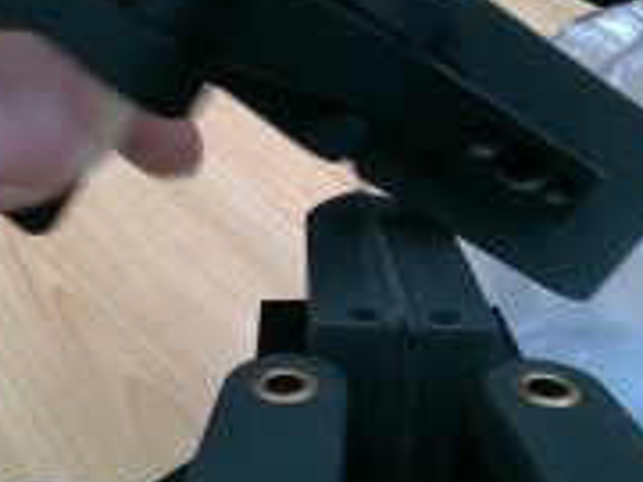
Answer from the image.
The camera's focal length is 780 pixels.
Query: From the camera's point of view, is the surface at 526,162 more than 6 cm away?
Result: yes
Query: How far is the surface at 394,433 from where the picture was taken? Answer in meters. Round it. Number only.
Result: 0.10
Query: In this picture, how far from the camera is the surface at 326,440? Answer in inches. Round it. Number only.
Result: 3
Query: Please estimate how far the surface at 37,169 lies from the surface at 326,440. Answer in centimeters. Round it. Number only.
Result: 4
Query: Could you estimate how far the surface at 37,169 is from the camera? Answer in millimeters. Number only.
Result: 72
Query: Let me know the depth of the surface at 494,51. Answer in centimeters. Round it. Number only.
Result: 9
